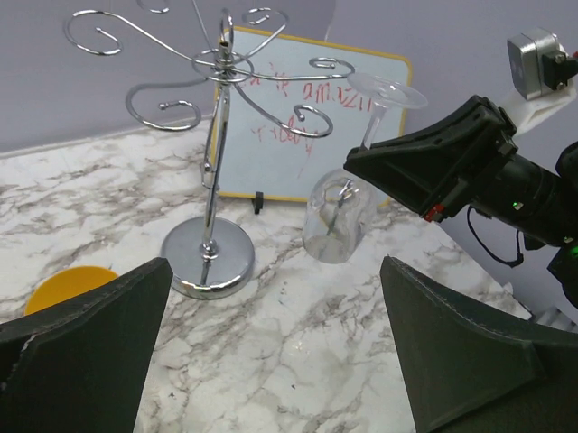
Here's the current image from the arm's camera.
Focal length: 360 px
Query: The spot at pixel [312, 325] is how far from the camera in millimeters?
Result: About 531mm from the camera.
Query: Which has the larger distance to the camera, the spot at pixel [413, 36] or the spot at pixel [388, 166]?
Result: The spot at pixel [413, 36] is further.
Query: What's the z-distance of the spot at pixel [126, 220] from the camera in millimeters?
Result: I'd estimate 576mm.
